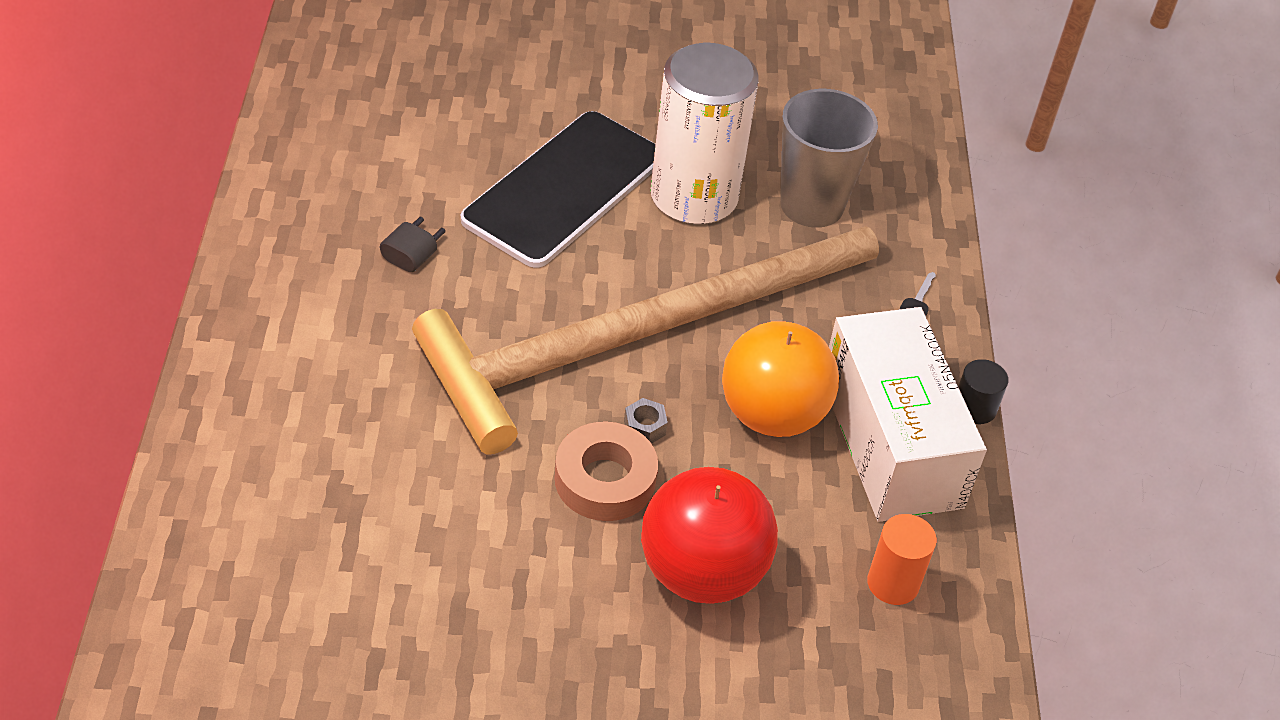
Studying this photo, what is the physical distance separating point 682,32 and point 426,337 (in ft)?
1.347

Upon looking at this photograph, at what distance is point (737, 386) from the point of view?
1.077 m

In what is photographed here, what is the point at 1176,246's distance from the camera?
2230 millimetres

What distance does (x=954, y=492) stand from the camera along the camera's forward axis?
42.03 inches

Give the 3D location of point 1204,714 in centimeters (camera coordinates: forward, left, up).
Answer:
(176.3, -59.1, -37.1)

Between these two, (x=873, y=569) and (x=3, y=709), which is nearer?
(x=873, y=569)

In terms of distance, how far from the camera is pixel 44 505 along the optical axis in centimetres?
133.6

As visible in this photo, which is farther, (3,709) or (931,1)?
(931,1)

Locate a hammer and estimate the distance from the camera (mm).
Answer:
(612,330), 1133 mm

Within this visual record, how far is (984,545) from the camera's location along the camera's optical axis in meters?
1.068

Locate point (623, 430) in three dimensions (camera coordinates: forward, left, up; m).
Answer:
(1.082, 0.011, -0.045)

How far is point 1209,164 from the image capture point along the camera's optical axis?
2.344 meters

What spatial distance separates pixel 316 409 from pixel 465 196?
22.4 centimetres

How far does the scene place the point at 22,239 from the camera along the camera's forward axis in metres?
1.234

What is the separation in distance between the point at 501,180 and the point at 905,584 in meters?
0.438

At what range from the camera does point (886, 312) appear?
1108 millimetres

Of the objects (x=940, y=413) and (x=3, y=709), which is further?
(x=3, y=709)

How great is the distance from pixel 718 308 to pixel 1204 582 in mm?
954
